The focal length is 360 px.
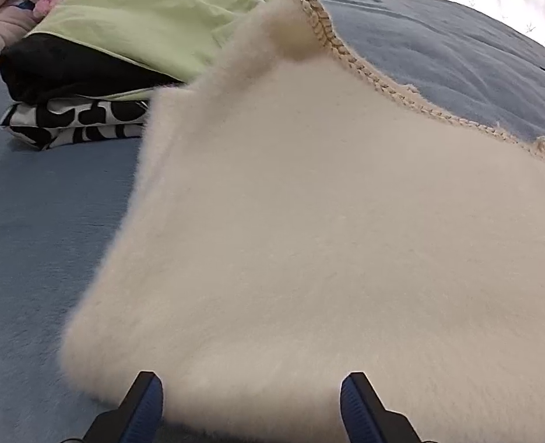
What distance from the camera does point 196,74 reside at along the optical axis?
262 mm

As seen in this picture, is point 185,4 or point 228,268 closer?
point 228,268

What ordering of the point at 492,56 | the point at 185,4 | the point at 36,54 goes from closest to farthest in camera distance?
the point at 36,54
the point at 185,4
the point at 492,56

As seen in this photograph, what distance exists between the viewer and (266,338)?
0.14 m

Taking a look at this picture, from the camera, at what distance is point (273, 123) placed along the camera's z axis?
0.751 feet

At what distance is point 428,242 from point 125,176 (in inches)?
8.46

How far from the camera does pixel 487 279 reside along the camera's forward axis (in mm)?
169

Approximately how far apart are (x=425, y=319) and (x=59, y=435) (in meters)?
0.18

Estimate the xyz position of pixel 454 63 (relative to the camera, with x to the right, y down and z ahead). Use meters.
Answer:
(0.276, -0.253, 0.464)

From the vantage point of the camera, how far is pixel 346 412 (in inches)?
3.95

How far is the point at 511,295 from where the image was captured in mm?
163

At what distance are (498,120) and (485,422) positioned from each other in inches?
14.86

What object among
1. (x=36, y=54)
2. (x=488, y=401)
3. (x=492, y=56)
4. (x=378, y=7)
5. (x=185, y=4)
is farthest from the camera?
(x=378, y=7)

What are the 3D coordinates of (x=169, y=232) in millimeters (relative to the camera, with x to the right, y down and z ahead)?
(-48, 5, 164)

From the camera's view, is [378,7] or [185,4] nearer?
[185,4]

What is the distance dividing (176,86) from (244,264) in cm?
18.0

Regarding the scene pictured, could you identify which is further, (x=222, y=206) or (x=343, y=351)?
(x=222, y=206)

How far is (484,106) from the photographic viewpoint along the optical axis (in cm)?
38.9

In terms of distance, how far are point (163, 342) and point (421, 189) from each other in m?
0.17

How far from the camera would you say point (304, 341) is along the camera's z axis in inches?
5.42

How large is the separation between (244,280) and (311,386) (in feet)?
0.18

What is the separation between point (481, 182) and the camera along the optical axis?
22.9 centimetres

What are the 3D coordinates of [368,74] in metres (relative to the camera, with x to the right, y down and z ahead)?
(0.082, -0.128, 0.284)
